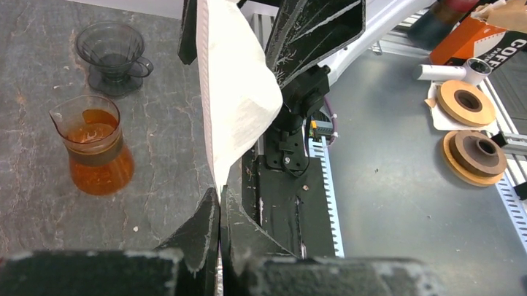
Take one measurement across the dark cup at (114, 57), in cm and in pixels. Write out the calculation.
Actual size ~ 11.7 cm
Edge pixels: (101, 22), (127, 91)
Size in the image = sqrt((127 - 101)**2 + (91 - 22)**2) = 74 px
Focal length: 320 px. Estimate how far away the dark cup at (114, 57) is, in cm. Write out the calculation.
Depth = focal length * actual size / size in the image = 320 * 11.7 / 74 = 50.6 cm
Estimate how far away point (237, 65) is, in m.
0.133
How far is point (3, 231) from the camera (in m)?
0.404
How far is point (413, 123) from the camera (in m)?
0.636
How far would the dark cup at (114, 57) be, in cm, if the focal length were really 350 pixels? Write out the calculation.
Depth = focal length * actual size / size in the image = 350 * 11.7 / 74 = 55.3 cm
